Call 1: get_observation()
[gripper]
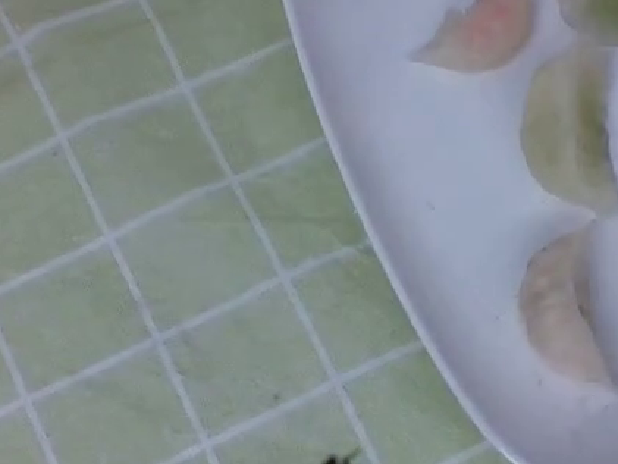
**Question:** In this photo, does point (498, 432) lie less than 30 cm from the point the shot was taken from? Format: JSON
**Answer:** {"result": false}

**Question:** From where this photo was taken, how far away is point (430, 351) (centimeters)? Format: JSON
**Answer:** {"result_cm": 42}

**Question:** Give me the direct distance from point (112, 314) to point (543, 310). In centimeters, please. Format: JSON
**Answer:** {"result_cm": 14}

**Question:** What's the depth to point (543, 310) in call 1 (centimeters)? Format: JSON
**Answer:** {"result_cm": 43}

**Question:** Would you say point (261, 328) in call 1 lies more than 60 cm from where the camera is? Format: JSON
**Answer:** {"result": false}

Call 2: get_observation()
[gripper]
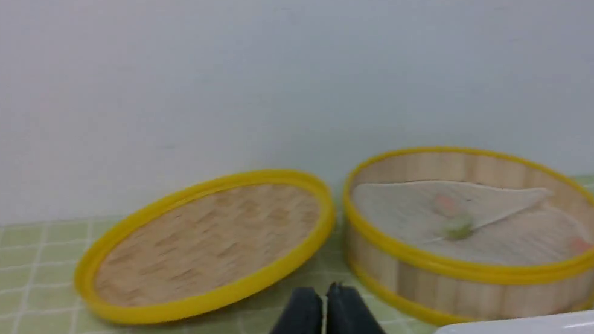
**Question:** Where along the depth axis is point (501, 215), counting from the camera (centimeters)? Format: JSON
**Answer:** {"result_cm": 59}

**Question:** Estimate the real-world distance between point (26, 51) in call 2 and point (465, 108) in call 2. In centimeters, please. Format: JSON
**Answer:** {"result_cm": 50}

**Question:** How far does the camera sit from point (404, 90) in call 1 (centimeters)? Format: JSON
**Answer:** {"result_cm": 46}

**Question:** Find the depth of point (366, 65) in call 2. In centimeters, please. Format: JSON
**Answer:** {"result_cm": 63}

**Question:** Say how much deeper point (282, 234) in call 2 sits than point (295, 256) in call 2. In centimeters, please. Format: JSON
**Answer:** {"result_cm": 9}

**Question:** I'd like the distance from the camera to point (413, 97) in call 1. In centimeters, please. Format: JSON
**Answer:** {"result_cm": 46}

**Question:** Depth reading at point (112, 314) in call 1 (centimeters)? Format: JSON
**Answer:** {"result_cm": 45}

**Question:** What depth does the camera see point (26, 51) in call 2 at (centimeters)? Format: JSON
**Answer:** {"result_cm": 56}

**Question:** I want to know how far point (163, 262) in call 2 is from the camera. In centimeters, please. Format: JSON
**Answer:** {"result_cm": 55}

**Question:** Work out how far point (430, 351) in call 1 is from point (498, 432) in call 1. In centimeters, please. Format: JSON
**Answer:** {"result_cm": 3}

